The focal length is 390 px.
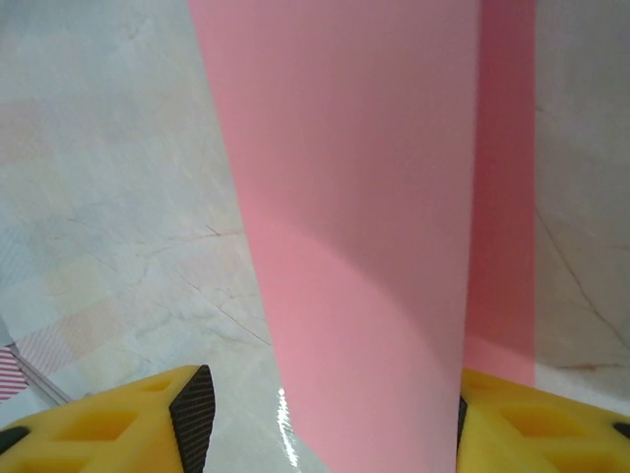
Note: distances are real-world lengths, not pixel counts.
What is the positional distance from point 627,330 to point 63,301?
374 millimetres

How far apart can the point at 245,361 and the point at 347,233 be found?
99 mm

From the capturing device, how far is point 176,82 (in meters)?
0.14

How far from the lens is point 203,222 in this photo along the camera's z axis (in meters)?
0.16

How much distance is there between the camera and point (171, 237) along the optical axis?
18.0cm

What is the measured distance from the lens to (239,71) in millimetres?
118

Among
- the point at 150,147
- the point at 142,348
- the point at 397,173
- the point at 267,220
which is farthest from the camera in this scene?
the point at 142,348

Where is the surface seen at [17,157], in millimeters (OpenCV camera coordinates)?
(-203, -56, 266)

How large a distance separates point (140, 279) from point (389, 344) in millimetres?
158

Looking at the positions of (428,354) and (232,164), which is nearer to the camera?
(428,354)

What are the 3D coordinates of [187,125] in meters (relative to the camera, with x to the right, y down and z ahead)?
(-0.046, -0.042, 0.143)

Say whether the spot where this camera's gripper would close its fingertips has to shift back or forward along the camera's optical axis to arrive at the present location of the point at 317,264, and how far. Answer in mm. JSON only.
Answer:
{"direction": "forward", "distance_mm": 33}

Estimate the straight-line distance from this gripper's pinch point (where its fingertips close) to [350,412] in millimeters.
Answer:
57

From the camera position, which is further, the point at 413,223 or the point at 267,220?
the point at 267,220

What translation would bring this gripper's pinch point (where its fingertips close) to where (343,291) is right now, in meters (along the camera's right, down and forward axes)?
(0.009, -0.018, 0.029)

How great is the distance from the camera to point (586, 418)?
0.06 meters

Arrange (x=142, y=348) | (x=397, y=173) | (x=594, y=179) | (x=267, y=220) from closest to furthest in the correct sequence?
1. (x=594, y=179)
2. (x=397, y=173)
3. (x=267, y=220)
4. (x=142, y=348)

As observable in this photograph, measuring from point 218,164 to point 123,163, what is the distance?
6.8 centimetres

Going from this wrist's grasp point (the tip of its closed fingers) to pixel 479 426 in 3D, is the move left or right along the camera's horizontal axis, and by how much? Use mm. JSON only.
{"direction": "right", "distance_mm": 26}

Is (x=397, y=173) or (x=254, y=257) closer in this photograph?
(x=397, y=173)

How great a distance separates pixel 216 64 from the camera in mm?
123

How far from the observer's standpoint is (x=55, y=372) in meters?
0.46

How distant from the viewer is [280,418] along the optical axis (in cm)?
18.2

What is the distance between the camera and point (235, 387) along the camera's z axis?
198 millimetres

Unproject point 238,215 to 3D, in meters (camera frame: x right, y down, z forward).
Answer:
(-0.027, -0.008, 0.144)

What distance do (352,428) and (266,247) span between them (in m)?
0.07

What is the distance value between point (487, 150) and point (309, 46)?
5.2 cm
